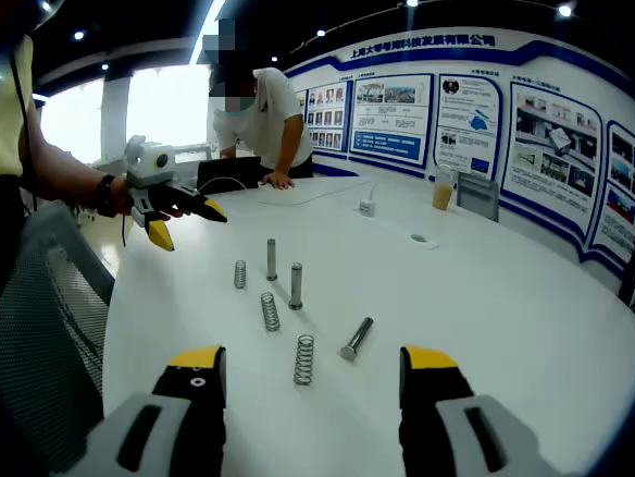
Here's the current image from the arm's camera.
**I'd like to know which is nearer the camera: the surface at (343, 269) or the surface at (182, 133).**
the surface at (343, 269)

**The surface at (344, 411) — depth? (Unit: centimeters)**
14.8 centimeters

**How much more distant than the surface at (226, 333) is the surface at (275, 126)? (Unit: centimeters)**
72.6 centimeters

